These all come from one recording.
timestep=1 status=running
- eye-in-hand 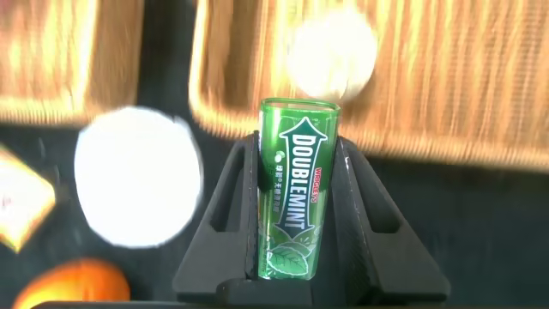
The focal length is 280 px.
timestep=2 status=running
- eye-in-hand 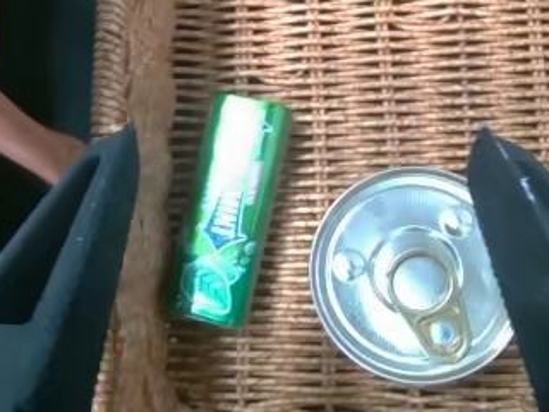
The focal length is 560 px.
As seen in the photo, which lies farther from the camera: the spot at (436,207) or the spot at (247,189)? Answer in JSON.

{"result": "spot at (247,189)"}

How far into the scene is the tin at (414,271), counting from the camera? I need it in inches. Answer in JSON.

{"result_in": 6.7}

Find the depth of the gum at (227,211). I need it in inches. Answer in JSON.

{"result_in": 7.9}

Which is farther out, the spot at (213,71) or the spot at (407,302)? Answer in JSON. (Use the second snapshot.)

{"result": "spot at (213,71)"}

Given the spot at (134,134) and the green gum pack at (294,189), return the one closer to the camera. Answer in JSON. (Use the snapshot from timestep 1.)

{"result": "green gum pack at (294,189)"}

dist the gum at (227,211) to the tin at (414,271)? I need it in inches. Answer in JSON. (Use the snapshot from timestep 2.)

{"result_in": 2.7}

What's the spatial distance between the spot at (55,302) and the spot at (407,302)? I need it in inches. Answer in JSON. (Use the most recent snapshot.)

{"result_in": 4.6}

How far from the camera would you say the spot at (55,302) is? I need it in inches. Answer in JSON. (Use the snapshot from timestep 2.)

{"result_in": 3.1}

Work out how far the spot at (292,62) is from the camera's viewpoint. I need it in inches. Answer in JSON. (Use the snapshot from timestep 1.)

{"result_in": 8.1}

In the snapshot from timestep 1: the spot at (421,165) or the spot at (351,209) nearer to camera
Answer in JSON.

{"result": "spot at (351,209)"}

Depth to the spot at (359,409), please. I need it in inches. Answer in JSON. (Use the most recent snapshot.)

{"result_in": 8.2}

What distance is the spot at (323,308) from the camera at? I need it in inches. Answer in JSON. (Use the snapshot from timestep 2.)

{"result_in": 6.9}

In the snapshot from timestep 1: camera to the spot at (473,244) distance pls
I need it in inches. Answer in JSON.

{"result_in": 9.7}

